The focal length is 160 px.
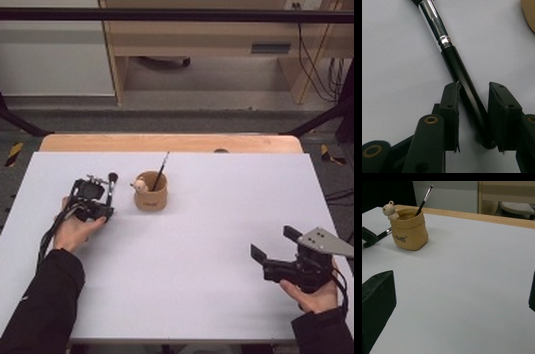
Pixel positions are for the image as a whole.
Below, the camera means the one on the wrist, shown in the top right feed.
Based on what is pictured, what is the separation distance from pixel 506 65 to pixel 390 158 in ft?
0.32

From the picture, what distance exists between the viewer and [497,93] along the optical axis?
0.08 metres

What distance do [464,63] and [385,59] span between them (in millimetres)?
62

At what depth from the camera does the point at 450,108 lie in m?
0.07

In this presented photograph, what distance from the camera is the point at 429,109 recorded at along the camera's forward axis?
112 millimetres

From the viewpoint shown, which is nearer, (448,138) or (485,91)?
(448,138)

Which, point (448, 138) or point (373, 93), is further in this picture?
point (373, 93)

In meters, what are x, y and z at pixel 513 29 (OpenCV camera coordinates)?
(0.053, -0.046, 0.124)

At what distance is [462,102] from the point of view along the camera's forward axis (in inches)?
4.35

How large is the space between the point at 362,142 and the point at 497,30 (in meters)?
0.13

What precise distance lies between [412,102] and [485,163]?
6.5 centimetres

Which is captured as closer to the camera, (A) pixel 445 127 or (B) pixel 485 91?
(A) pixel 445 127

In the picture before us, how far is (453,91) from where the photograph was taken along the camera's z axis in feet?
0.27

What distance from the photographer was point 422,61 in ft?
0.40

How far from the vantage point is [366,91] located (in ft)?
0.39

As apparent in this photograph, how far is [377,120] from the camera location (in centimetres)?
11.3

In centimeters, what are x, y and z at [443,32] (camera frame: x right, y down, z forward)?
(-0.4, -3.9, 11.5)
